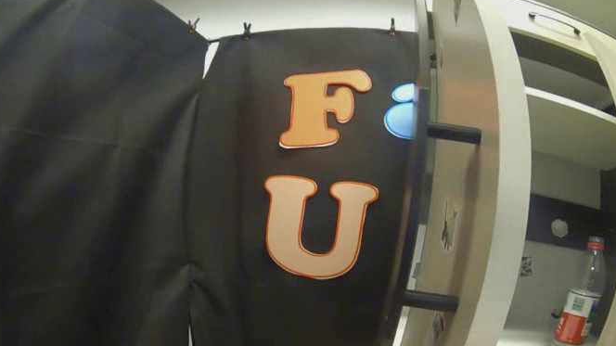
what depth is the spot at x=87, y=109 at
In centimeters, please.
Roughly 55.3 centimeters.
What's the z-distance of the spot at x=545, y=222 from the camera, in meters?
Roughly 0.498 meters.
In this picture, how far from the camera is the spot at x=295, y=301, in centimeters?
Roughly 76.5 centimeters.
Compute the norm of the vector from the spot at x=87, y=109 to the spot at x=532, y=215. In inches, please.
Roughly 41.1 inches.
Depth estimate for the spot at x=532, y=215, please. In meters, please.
Roughly 0.514 meters.
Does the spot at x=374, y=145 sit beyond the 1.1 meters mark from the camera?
No.
